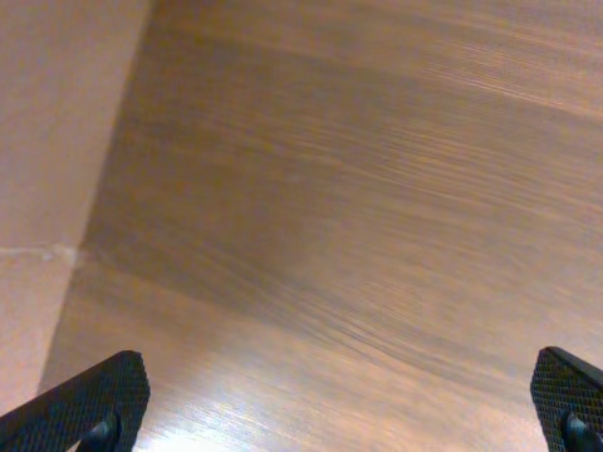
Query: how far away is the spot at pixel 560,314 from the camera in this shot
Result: About 0.338 metres
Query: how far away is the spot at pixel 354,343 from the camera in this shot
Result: About 0.389 metres
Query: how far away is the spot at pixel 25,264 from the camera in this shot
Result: About 0.438 metres
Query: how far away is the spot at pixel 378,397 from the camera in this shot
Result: About 0.379 metres
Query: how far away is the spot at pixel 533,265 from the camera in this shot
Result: About 0.348 metres
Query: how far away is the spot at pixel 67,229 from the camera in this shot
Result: About 0.469 metres
